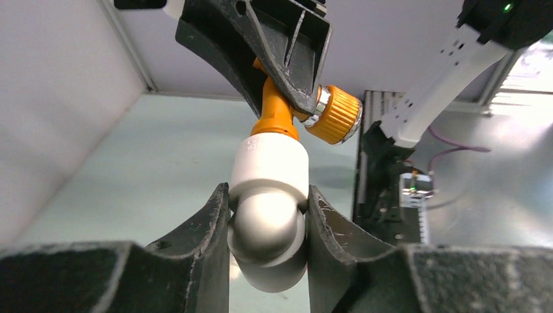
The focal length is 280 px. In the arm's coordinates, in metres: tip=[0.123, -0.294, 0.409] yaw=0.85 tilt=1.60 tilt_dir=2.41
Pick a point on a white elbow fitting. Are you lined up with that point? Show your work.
White elbow fitting: pixel (269, 179)
Where the gripper would land if it went straight down: (273, 190)
Offset right in the picture ~ 0.002 m
Offset up in the picture ~ -0.016 m, after correcting for the viewing angle (in raw pixels, the point is above the landing spot)
Picture right, in the arm's axes = (cos(yaw), sin(yaw)) = (cos(0.85), sin(0.85)) = (0.660, 0.751)
Picture up, in the arm's axes = (-sin(yaw), cos(yaw)) = (-0.751, 0.660)
Move = offset right * picture right + offset up * picture up = 0.002 * (0.660, 0.751) + (-0.016) * (-0.751, 0.660) = (0.013, -0.009) m
Goal = tip + move = (0.123, -0.294) + (0.013, -0.009) = (0.136, -0.303) m
Distance to move = sqrt(0.013**2 + (-0.009)**2) = 0.016 m
Lined up (within 0.02 m)? 0.016 < 0.02, so yes
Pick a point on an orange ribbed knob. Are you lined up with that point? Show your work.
Orange ribbed knob: pixel (334, 127)
Where the gripper would land if it went straight down: (273, 190)
Offset right in the picture ~ 0.041 m
Offset up in the picture ~ 0.060 m
Picture right, in the arm's axes = (cos(yaw), sin(yaw)) = (cos(0.85), sin(0.85)) = (0.660, 0.751)
Picture up, in the arm's axes = (-sin(yaw), cos(yaw)) = (-0.751, 0.660)
Move = offset right * picture right + offset up * picture up = 0.041 * (0.660, 0.751) + 0.060 * (-0.751, 0.660) = (-0.018, 0.070) m
Goal = tip + move = (0.123, -0.294) + (-0.018, 0.070) = (0.105, -0.224) m
Distance to move = sqrt((-0.018)**2 + 0.070**2) = 0.072 m
Lined up (within 0.02 m)? 0.072 >= 0.02, so no
